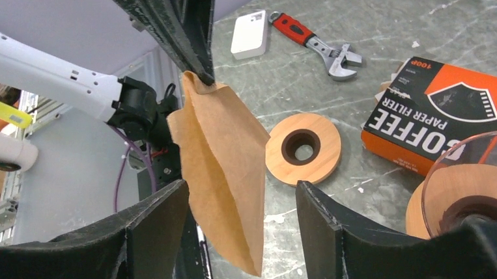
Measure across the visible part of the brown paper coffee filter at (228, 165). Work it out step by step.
Actual span ≈ 12.1 cm
Opposite edges: (207, 85), (257, 275)
Span in pixels = √((257 - 207)² + (275 - 85)²) = 196 px
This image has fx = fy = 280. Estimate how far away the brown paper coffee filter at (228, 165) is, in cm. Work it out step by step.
Distance from the camera = focal length · actual span / span in pixels = 280 · 12.1 / 196 = 17.3 cm
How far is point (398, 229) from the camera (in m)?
0.36
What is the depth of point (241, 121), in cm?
18.5
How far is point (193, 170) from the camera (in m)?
0.16
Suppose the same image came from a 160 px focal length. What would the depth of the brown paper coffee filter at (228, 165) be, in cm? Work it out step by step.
Distance from the camera = focal length · actual span / span in pixels = 160 · 12.1 / 196 = 9.9 cm
